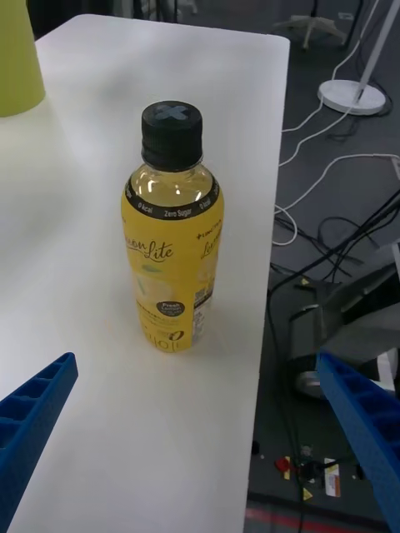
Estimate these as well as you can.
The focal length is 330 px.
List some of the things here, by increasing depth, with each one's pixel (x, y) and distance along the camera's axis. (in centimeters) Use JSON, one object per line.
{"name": "yellow plastic bottle", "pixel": [172, 206], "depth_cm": 17.4}
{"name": "gray machine", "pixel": [357, 321], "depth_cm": 57.8}
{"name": "black cable", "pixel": [281, 270], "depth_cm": 131.6}
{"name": "black cable", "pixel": [319, 236], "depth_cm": 145.2}
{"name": "white cable", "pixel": [335, 161], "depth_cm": 183.2}
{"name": "white round stand base", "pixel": [339, 95], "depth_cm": 224.3}
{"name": "white cable", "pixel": [365, 27], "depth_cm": 315.2}

